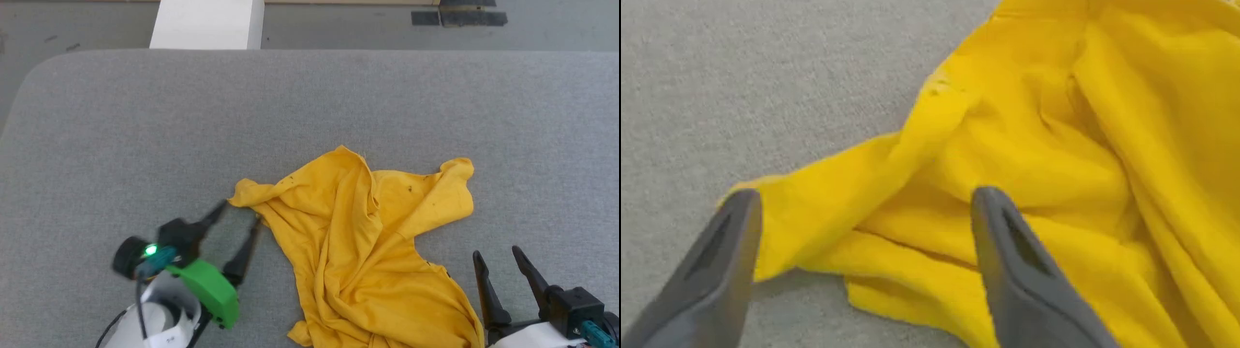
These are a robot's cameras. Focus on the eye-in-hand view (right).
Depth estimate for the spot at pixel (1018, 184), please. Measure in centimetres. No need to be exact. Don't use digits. eighteen centimetres
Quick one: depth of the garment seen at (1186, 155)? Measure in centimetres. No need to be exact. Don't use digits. eighteen centimetres
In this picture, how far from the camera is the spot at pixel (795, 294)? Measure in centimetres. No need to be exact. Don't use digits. seventeen centimetres
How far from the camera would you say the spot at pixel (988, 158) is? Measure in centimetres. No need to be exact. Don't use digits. eighteen centimetres
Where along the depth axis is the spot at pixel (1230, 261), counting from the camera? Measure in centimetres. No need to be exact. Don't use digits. seventeen centimetres
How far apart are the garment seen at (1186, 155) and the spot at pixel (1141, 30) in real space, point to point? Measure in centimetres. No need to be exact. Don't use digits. five centimetres
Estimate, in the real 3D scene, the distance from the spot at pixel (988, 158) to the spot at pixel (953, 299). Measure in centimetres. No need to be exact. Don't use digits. five centimetres
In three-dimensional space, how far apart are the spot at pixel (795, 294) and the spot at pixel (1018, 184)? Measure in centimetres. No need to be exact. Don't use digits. eight centimetres
